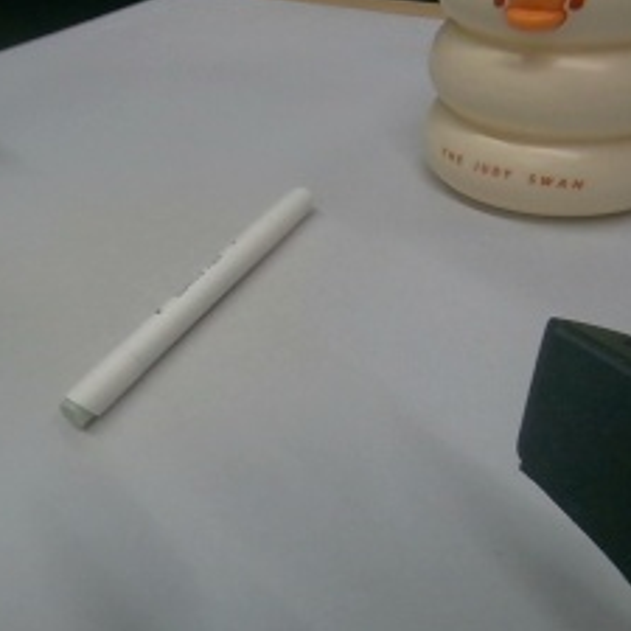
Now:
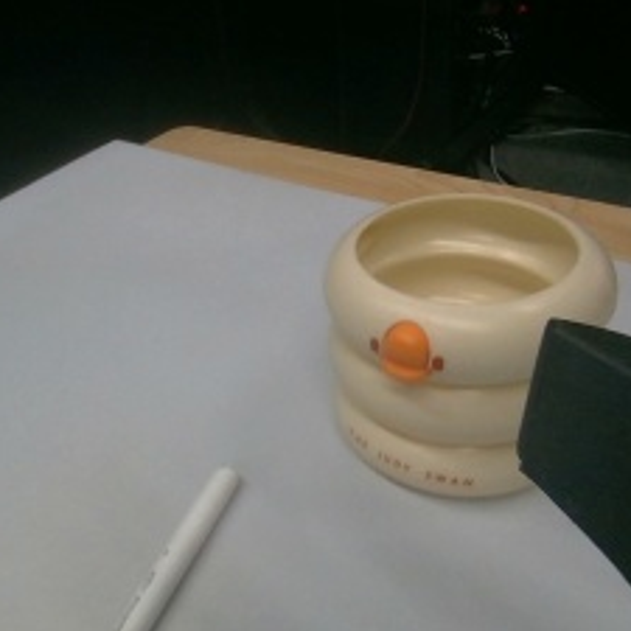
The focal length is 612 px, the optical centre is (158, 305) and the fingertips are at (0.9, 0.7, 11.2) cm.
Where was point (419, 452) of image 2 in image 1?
[526, 155]
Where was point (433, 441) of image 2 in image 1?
[547, 137]
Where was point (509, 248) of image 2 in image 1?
out of view
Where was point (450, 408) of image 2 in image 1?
[580, 78]
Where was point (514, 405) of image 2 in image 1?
out of view
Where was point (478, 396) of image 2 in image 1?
[618, 63]
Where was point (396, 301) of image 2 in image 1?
out of view
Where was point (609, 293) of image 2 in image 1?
out of view
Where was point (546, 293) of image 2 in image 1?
out of view
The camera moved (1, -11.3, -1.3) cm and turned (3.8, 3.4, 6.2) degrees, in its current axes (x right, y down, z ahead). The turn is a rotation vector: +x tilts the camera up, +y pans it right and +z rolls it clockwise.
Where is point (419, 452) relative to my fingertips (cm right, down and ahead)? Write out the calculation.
Same point in image 1: (526, 155)
Lens distortion: small
Corrected for the turn = (526, 155) rotated by (-3.8, -3.4, -6.2) degrees = (458, 166)
Disparity in y = 166 - 452 = -286 px
Pixels from centre = 166 - 305 = -139 px
Depth = (focal length × move down - pixels from centre × move ahead) / disparity = (612 × (-11.3) - (-139) × (-1.3)) / (-286) = (-6915.6 - 180.7) / (-286) = -7096.3 / (-286) = 24.8 cm
Right of the camera = (x - centre x) × depth / focal length = (419 - 158) × 24.8 / 612 = 10.6 cm
Down from the camera = (y - centre y) × depth / focal length = (452 - 305) × 24.8 / 612 = 6.0 cm
From the fingertips = (right, down, depth) - fingertips = (10.6, 6.0, 24.8) - (0.9, 0.7, 11.2) = (9.7, 5.3, 13.6) cm
Would closing now pinch that exact spot? no
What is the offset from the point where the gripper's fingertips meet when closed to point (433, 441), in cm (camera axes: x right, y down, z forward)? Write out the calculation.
Same point in image 1: (547, 137)
Lens distortion: small
Corrected for the turn = (547, 137) rotated by (-3.8, -3.4, -6.2) degrees = (475, 148)
Disparity in y = 148 - 441 = -293 px
Pixels from centre = 148 - 305 = -157 px
Depth = (focal length × move down - pixels from centre × move ahead) / disparity = (612 × (-11.3) - (-157) × (-1.3)) / (-293) = (-6915.6 - 204.1) / (-293) = -7119.7 / (-293) = 24.3 cm
Right of the camera = (x - centre x) × depth / focal length = (433 - 158) × 24.3 / 612 = 10.9 cm
Down from the camera = (y - centre y) × depth / focal length = (441 - 305) × 24.3 / 612 = 5.4 cm
From the fingertips = (right, down, depth) - fingertips = (10.9, 5.4, 24.3) - (0.9, 0.7, 11.2) = (10.0, 4.7, 13.1) cm
Would closing now pinch that exact spot? no
